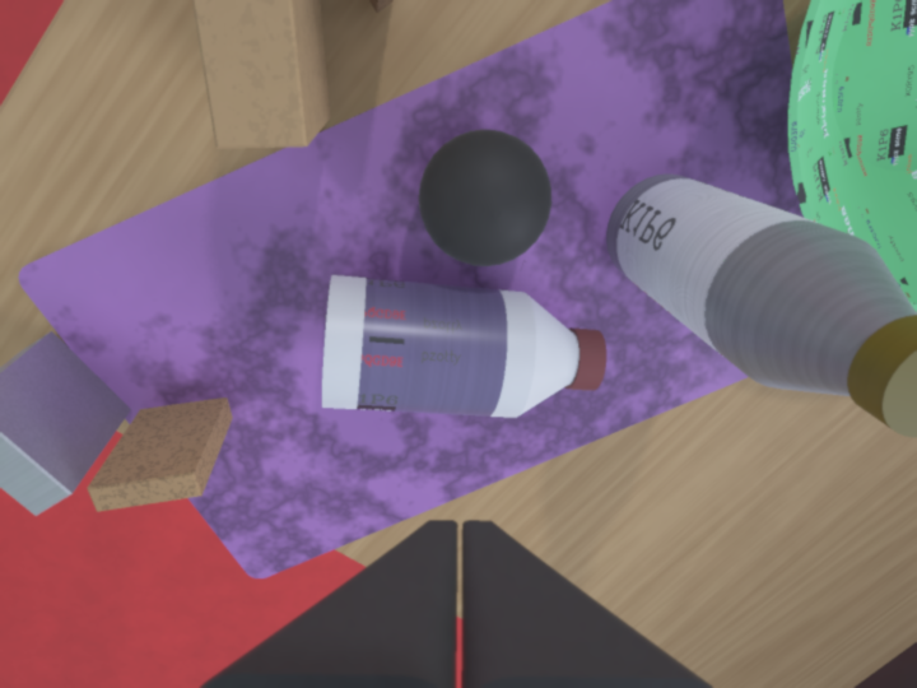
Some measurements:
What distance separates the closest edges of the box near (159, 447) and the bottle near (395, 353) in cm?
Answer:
5.3 cm
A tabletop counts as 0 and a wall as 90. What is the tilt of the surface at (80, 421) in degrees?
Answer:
90 deg
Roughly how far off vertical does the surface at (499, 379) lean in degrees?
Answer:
87 deg
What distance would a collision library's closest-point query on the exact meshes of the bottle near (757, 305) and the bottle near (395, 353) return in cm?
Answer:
2.7 cm
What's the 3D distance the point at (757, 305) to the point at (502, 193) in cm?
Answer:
9.9 cm
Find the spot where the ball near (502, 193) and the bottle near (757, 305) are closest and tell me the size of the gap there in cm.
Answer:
4.1 cm
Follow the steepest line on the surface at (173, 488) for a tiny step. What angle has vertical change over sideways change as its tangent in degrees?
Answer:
0 deg
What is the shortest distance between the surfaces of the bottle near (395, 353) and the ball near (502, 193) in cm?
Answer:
1.3 cm
